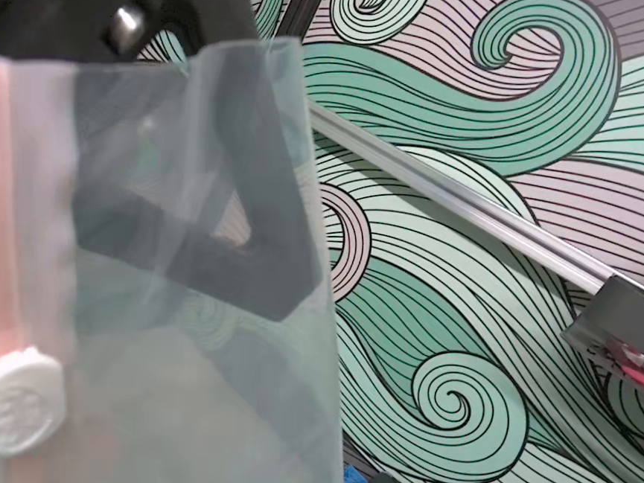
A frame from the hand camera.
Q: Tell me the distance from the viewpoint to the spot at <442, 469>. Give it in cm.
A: 65.8 cm.
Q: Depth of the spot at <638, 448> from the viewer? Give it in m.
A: 0.588 m.
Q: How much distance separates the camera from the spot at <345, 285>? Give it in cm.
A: 72.8 cm.
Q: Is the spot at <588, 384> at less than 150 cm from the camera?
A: Yep.
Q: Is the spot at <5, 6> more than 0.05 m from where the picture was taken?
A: Yep.
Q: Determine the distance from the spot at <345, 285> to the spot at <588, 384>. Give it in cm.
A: 28.5 cm.
